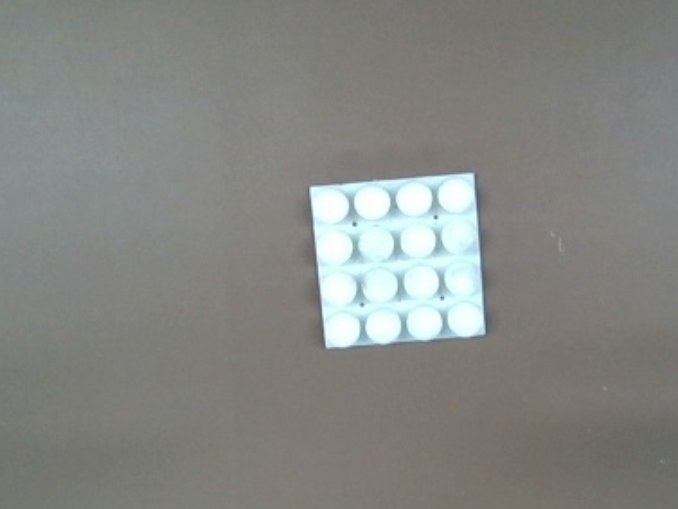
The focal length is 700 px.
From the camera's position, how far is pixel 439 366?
1.804 feet

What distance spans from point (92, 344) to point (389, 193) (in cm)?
26.6

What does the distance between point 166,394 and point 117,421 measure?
0.152ft

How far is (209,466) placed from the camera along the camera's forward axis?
571mm

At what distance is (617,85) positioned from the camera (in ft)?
1.72

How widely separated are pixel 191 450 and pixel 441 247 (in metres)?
0.26

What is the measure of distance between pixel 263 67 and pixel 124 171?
5.31 inches

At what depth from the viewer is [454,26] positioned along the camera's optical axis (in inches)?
21.00

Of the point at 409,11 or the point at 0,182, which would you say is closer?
the point at 409,11

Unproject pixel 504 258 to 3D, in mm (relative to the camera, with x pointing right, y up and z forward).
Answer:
(131, -3, 541)

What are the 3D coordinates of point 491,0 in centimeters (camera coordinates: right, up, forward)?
(11.6, 19.2, 53.0)

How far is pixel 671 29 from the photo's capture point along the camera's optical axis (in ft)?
1.70

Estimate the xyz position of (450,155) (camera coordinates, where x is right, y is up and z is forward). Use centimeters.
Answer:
(8.7, 7.6, 54.0)

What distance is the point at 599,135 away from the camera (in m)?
0.53

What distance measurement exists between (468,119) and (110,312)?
12.61 inches

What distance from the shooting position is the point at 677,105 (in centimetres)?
52.1

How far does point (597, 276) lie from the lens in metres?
0.53

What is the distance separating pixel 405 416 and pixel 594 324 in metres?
0.17

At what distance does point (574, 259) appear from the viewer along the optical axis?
1.756 ft

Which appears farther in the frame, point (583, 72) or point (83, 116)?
point (83, 116)

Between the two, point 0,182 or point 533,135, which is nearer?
point 533,135
